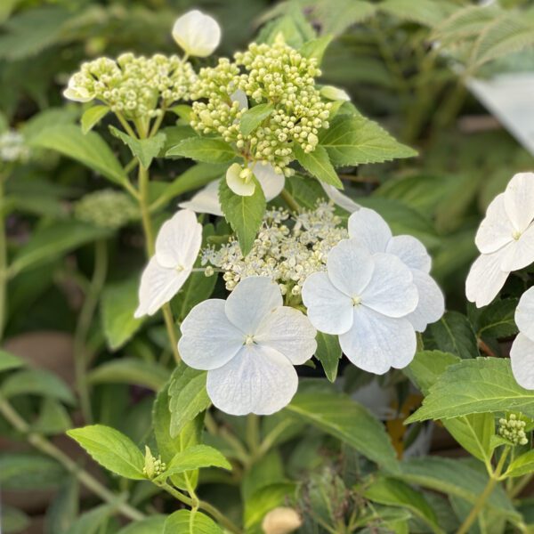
estimated depth of the white sterile floret at (247, 348):
345 mm
the small white flower cluster at (282, 248) depth:
354 mm
the light green leaf at (344, 422) camera range:
415 mm
foreground pick, the point at (271, 346) vs the point at (323, 2):
the point at (271, 346)
distance from camera to the white petal at (253, 382):
341 mm
